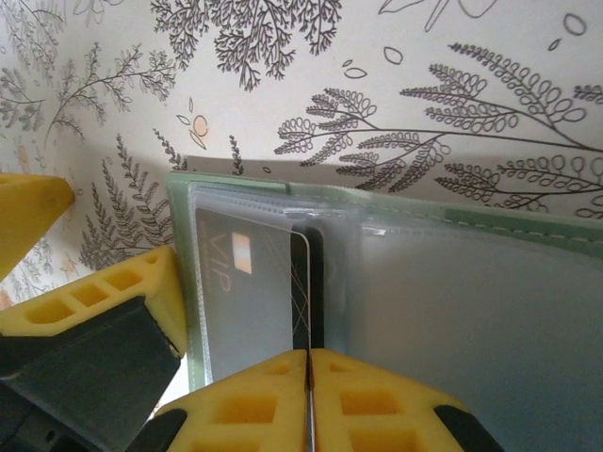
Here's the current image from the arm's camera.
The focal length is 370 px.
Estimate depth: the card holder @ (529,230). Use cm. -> approximately 7.3 centimetres
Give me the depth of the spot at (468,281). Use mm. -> approximately 79 millimetres
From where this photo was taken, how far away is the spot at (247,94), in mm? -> approximately 114 millimetres
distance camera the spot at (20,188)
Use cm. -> approximately 17.8 centimetres
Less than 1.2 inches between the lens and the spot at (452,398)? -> no
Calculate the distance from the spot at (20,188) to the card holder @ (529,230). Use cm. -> approximately 21.2 centimetres
